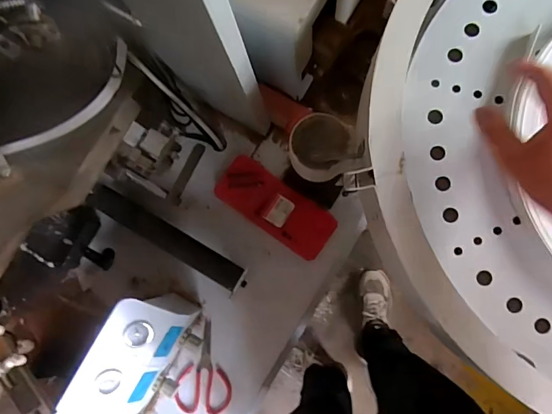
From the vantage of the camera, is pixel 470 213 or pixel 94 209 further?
pixel 94 209

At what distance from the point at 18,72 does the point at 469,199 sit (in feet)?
1.996

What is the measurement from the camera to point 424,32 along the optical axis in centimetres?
51.0

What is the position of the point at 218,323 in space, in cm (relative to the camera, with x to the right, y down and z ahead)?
(-11.0, 22.4, 81.4)

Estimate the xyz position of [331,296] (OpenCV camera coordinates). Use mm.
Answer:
(179, 287, 1357)

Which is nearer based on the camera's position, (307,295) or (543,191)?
(543,191)

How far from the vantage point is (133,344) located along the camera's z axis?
26.86 inches

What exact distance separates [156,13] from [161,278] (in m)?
0.477

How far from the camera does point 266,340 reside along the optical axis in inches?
32.02

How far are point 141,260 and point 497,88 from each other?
67.1 centimetres

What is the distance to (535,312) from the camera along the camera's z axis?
1.565 ft

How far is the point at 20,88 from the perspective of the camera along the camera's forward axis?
589 millimetres

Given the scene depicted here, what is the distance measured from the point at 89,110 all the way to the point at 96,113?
0.41 inches

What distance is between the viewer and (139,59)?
0.670 metres

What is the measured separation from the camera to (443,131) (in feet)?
1.627

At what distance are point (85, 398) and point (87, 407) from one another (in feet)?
0.060

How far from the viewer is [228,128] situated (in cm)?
83.1

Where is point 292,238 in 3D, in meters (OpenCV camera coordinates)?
(0.031, 0.060, 0.803)

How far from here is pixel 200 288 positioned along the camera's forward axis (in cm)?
82.4

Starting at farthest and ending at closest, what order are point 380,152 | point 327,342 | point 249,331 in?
point 327,342 > point 249,331 > point 380,152

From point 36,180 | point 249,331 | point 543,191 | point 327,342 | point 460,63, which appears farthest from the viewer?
point 327,342

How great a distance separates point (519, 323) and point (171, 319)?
0.510 meters

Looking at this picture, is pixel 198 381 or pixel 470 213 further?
pixel 198 381
